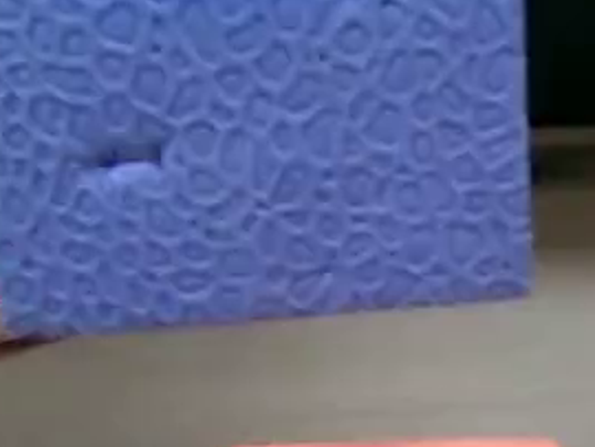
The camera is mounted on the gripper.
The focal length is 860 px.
Quick one: depth of point (x=102, y=282)?
A. 88 mm
B. 58 mm
-> A. 88 mm
Tell me how far into the scene point (x=1, y=344) sits, measured from the camera.
A. 203 mm
B. 426 mm
C. 896 mm
D. 1882 mm
-> B. 426 mm
What's the length of the vector from point (x=124, y=417) to point (x=1, y=344)?
A. 125 mm
B. 381 mm
C. 218 mm
-> A. 125 mm
